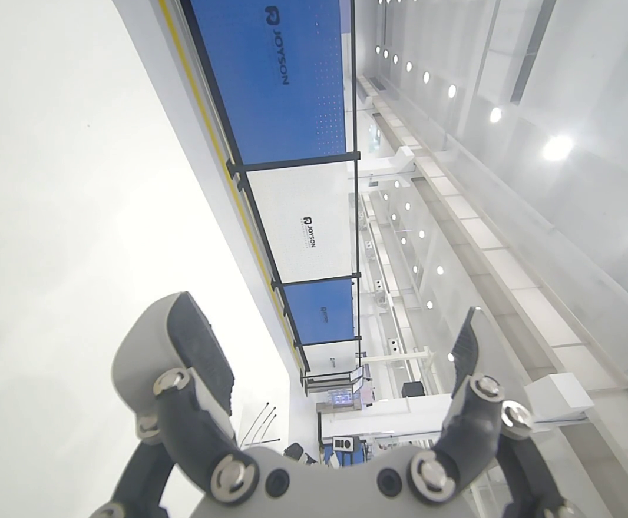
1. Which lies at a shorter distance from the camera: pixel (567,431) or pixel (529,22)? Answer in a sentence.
In this photo, of pixel (567,431) and pixel (529,22), the one closer to the camera is pixel (567,431).
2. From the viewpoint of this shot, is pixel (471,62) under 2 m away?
No.
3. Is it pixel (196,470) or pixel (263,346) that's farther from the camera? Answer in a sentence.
Of pixel (196,470) and pixel (263,346), the one with the larger depth is pixel (263,346).
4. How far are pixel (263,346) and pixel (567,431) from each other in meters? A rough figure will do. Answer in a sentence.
A straight line from pixel (263,346) to pixel (567,431) would be 3.6 m long.
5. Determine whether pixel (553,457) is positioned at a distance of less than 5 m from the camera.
Yes.
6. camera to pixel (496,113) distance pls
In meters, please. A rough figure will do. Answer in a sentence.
The distance from the camera to pixel (496,113) comes out to 3.4 m.
